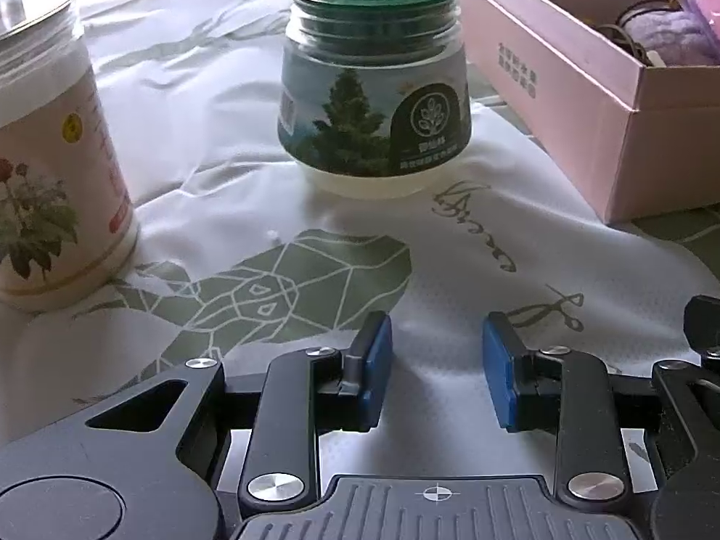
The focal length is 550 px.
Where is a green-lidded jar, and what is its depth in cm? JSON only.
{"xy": [376, 83], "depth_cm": 19.1}
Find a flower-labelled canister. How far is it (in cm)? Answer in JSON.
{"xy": [24, 155], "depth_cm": 13.2}
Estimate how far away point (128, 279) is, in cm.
17.2
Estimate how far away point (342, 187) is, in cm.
21.4
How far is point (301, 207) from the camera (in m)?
0.209
